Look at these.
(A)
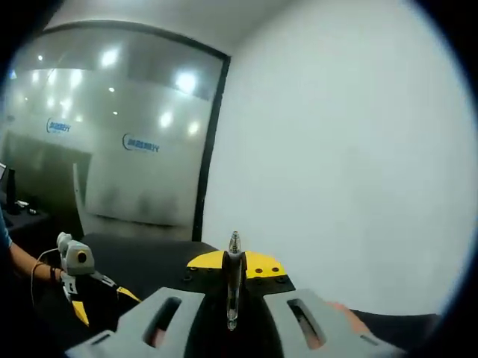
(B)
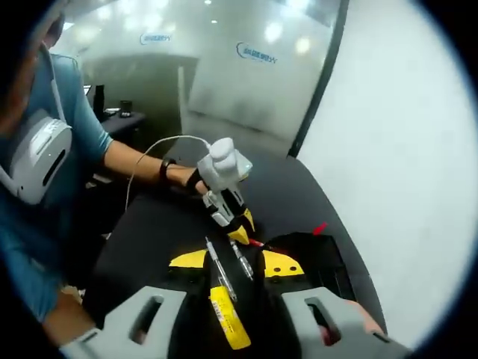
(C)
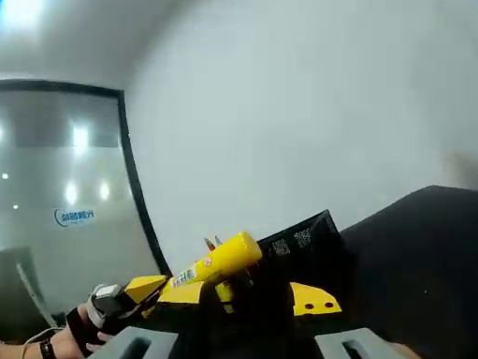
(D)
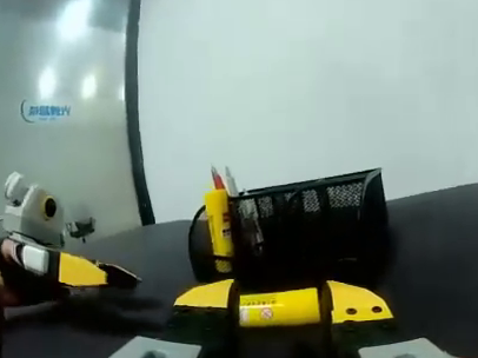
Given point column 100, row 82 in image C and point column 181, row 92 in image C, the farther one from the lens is point column 100, row 82 in image C.
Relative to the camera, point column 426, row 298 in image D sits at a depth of 13.6 cm.
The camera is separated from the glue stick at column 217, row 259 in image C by 15.4 cm.
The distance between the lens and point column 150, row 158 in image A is 85.5 cm.
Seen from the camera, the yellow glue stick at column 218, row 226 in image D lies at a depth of 32.7 cm.
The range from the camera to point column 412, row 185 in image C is 40.6 cm.
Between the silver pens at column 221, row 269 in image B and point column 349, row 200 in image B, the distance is 54.7 cm.
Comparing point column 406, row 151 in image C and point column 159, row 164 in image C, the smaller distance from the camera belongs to point column 406, row 151 in image C.
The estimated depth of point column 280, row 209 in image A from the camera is 52.4 cm.
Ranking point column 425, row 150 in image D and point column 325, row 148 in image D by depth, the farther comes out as point column 325, row 148 in image D.
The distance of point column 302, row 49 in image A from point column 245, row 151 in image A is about 59.8 cm.
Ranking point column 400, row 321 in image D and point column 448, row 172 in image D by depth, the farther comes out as point column 448, row 172 in image D.
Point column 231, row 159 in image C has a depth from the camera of 76.1 cm.
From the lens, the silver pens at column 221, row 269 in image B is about 25.1 cm away.
